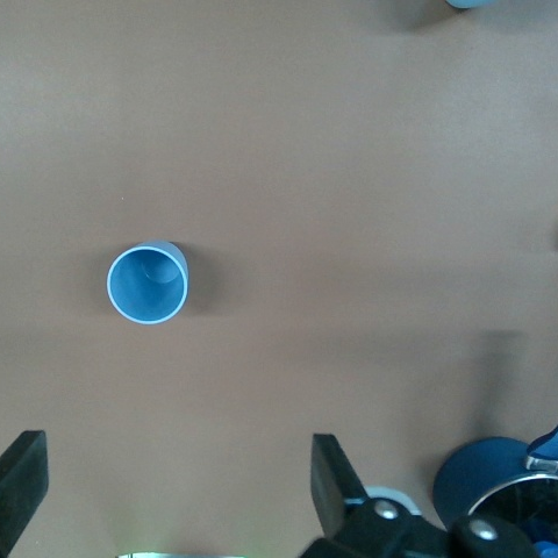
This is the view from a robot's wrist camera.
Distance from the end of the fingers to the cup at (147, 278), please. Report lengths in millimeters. Estimated at 380 millimeters.
